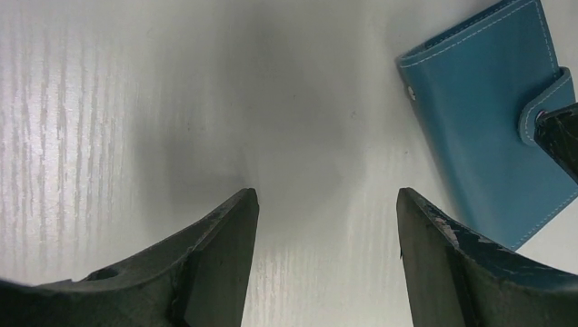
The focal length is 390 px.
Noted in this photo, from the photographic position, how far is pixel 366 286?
0.178 metres

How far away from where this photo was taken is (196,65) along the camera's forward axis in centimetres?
14.1

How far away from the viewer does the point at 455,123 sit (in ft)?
0.515

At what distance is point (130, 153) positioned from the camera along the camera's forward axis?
0.460 ft

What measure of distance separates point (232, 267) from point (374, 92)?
3.65 inches

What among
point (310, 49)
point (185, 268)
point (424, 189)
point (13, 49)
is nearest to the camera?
point (185, 268)

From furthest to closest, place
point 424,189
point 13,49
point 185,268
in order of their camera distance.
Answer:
point 424,189 → point 13,49 → point 185,268

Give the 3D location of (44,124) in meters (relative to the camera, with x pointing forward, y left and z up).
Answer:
(0.132, 0.077, 0.012)

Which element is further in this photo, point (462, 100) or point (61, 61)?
point (462, 100)

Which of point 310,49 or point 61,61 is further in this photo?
point 310,49

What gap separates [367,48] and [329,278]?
0.326ft

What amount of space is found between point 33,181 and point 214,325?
0.263ft

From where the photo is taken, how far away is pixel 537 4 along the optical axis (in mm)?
161

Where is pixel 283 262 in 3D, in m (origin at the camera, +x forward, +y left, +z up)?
(0.164, 0.002, -0.040)

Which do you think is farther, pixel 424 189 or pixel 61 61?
pixel 424 189

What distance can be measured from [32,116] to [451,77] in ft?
0.489

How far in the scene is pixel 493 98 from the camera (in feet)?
0.524

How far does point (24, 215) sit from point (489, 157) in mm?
176

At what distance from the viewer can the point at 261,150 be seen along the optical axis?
15.3 cm

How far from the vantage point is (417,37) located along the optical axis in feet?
0.537

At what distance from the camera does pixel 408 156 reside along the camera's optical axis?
172mm

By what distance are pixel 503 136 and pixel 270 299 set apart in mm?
123

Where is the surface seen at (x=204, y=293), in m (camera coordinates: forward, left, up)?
(0.090, 0.018, -0.029)
